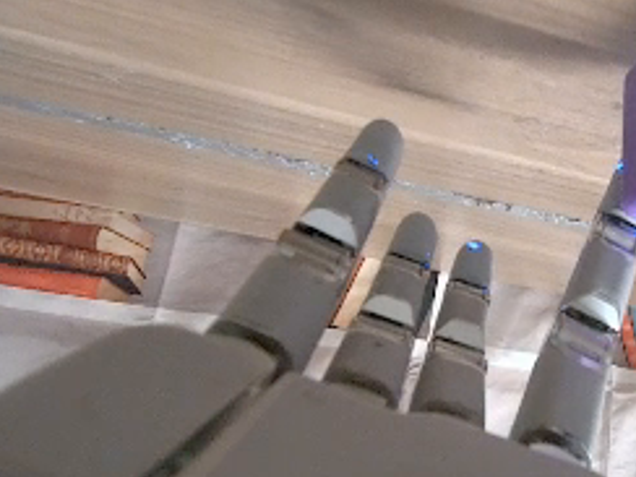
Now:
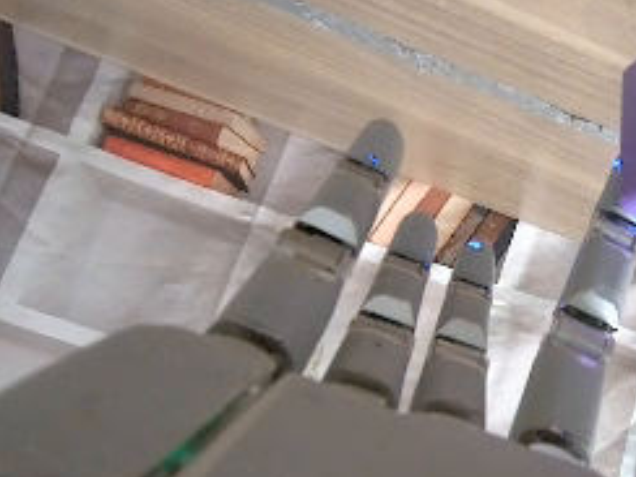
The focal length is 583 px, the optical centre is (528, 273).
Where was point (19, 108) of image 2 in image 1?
out of view
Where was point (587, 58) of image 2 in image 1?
[486, 160]
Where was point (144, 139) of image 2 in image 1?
[9, 257]
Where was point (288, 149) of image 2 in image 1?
[179, 240]
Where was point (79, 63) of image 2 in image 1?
out of view
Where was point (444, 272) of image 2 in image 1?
hidden
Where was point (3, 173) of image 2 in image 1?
out of view
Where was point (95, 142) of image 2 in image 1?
out of view
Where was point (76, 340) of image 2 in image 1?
out of view
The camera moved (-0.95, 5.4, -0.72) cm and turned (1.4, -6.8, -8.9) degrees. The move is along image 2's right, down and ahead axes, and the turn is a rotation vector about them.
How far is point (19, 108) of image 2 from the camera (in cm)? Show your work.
Same point in image 1: out of view, so can't triangulate
Estimated depth: about 54.7 cm
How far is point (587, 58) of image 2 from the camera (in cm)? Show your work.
Same point in image 1: (486, 160)
Lens distortion: small, but non-square pixels can throw off triangulation
Estimated depth: about 28.5 cm
